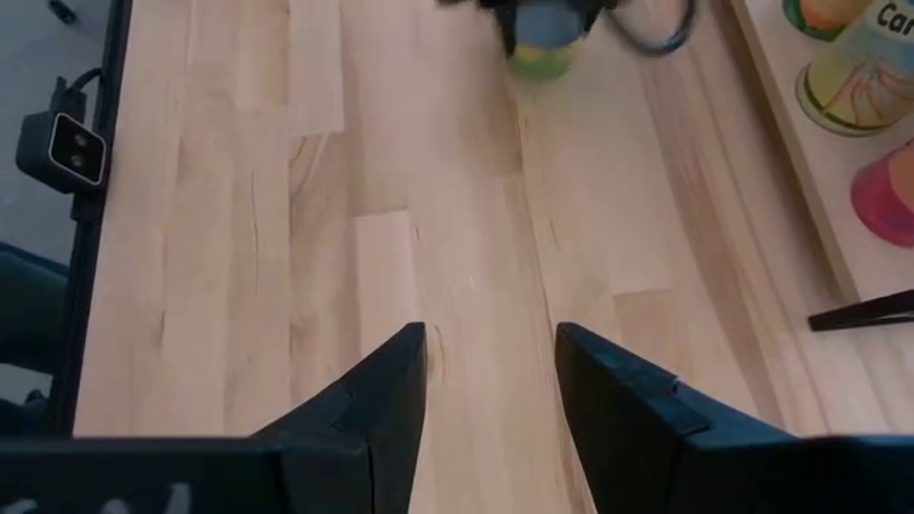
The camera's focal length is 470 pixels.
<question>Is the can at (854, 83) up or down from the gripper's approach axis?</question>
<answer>It's up in the gripper's frame.</answer>
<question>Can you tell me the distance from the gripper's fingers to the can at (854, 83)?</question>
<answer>Around 328 mm, I'd say.</answer>
